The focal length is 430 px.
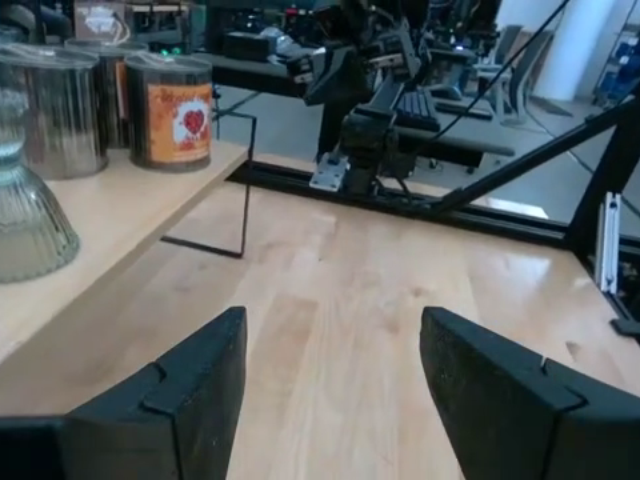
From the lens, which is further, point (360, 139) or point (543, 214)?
point (543, 214)

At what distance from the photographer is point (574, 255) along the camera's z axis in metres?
0.70

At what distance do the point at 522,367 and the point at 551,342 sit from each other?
493mm

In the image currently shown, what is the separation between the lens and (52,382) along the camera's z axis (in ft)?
1.11

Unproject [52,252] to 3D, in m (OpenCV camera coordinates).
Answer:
(-0.155, 0.007, 0.238)

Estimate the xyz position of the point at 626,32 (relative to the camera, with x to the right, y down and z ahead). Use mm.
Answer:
(3346, -2277, 4969)

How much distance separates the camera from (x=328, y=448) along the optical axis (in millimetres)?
335

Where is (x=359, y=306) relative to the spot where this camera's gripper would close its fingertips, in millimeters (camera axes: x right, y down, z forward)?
(42, 56, 393)

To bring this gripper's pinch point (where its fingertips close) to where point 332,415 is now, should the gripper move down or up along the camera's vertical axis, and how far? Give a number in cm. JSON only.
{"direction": "down", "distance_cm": 12.8}

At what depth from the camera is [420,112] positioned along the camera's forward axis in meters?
1.01

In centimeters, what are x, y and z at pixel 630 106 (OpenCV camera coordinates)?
(42.1, -18.3, 61.7)

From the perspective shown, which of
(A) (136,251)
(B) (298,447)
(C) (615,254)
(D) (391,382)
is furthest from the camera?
(C) (615,254)

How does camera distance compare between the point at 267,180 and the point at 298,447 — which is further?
the point at 267,180

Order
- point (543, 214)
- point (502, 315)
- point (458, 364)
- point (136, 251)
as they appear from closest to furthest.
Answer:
point (458, 364) < point (136, 251) < point (502, 315) < point (543, 214)

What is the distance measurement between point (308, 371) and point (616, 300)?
1.503 ft

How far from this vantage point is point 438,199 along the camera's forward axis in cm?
72.5

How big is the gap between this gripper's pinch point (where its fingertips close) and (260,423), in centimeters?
27.0

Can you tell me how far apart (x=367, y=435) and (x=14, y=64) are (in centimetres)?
39.2

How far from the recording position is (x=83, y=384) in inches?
13.50

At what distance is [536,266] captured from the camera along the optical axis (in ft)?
2.15

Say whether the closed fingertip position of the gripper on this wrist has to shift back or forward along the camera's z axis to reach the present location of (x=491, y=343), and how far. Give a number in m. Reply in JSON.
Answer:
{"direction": "back", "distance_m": 0.025}

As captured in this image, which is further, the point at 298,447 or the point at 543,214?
the point at 543,214

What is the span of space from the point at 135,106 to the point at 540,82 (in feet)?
19.15

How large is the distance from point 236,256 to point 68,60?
29.1 centimetres

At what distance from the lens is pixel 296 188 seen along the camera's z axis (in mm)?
745

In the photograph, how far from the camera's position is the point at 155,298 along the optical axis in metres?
0.45

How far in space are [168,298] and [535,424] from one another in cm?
44.0
